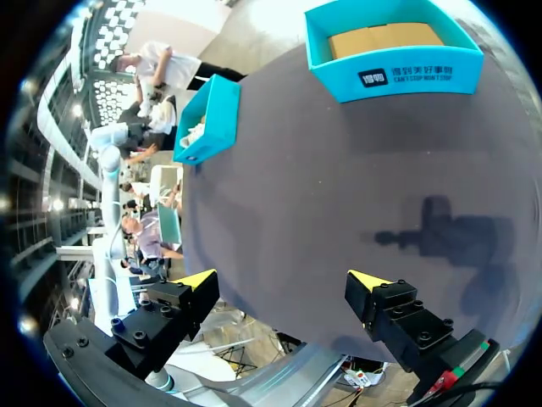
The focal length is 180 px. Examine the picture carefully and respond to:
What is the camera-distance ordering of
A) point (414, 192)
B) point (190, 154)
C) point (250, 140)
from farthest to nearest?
point (190, 154)
point (250, 140)
point (414, 192)

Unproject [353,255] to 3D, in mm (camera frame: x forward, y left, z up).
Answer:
(355, -153, -102)

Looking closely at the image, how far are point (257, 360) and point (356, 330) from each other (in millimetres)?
2326

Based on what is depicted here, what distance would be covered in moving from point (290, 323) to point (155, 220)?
1.897 meters

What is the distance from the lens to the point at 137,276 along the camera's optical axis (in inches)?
143.41

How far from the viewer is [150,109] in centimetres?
559.1

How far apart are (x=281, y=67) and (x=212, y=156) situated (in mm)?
484

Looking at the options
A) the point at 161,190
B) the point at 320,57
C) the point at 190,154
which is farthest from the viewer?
the point at 161,190

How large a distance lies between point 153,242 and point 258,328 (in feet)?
4.926

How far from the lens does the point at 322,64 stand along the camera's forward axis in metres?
0.246

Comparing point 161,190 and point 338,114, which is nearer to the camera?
point 338,114

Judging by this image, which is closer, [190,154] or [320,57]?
[320,57]

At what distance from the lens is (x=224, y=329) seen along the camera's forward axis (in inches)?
86.00

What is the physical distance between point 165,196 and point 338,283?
8.060 feet

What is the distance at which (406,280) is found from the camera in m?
0.276

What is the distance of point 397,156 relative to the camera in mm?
295

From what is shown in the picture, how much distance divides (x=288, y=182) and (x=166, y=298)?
1.406ft

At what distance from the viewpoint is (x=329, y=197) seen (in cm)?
39.5

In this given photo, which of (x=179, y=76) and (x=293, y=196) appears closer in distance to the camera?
(x=293, y=196)

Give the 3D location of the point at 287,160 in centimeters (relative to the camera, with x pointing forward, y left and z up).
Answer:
(47.2, -1.3, 12.9)

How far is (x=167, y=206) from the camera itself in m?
1.714

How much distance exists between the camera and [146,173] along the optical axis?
6.696 meters

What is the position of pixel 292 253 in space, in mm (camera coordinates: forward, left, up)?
(457, -25, -117)
